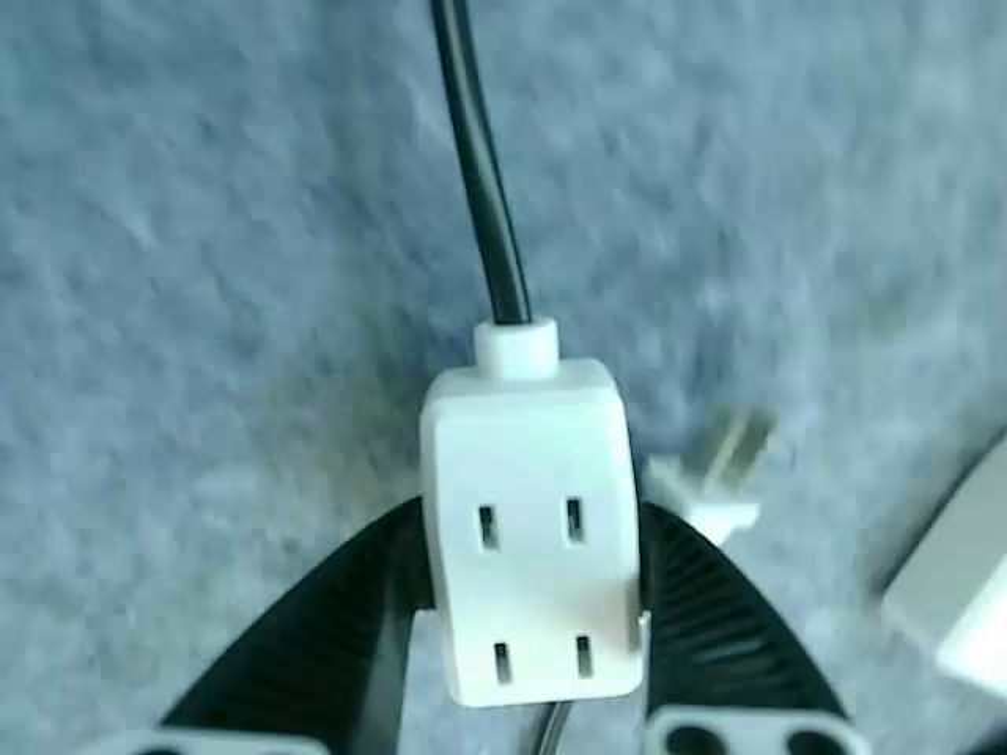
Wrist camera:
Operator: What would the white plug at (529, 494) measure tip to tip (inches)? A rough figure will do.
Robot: 2
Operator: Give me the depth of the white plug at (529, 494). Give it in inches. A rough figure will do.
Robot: 4
